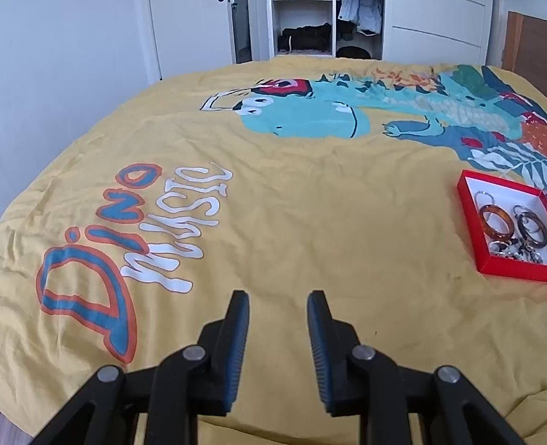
Q1. Does the spot at column 325, row 223 or the spot at column 370, row 134 sit farther from the camera?
A1. The spot at column 370, row 134 lies farther out.

Q2. I'd like the distance from the camera to the spot at column 96, row 50.
A2. That's 143.9 cm.

Q3. How much more remote from the camera is the spot at column 283, row 33 than the spot at column 429, row 18?
A3. It's 39.3 cm farther away.

Q4. Report the depth value at the spot at column 346, row 113.
A4. I'd estimate 69.2 cm.

Q5. Depth reading at the spot at column 483, row 390?
A5. 20.1 cm, roughly.

